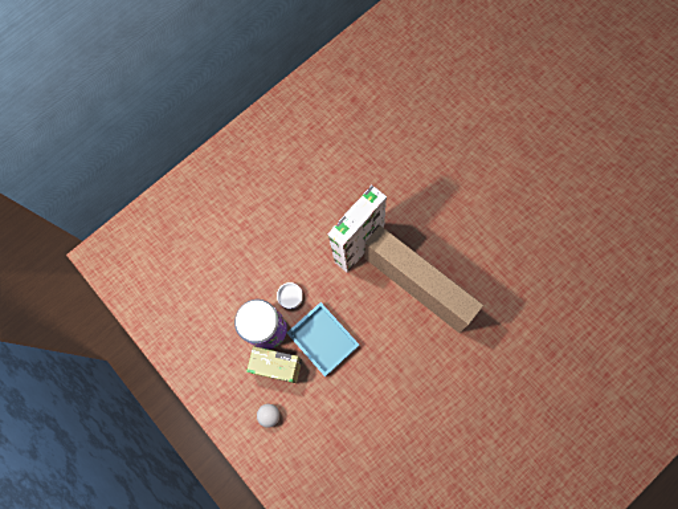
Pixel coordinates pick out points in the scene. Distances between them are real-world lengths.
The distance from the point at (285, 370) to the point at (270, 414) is 81 millimeters.
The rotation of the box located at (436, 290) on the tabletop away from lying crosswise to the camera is 40 deg.
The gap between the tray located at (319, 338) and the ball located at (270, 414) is 97 millimeters.
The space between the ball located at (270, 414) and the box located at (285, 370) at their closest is 43 millimeters.
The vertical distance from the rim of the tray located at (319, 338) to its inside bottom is 16 millimeters.
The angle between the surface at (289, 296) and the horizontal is 1 deg.
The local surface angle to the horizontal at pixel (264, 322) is 0 deg.
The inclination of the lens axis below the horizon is 75 deg.
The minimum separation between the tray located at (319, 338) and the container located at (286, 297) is 25 millimeters.
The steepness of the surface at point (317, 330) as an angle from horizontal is 0 deg.
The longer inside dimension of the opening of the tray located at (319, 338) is 94 millimeters.
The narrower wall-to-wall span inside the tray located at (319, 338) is 72 millimeters.
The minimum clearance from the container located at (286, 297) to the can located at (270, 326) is 13 millimeters.
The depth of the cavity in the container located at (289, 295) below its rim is 15 millimeters.
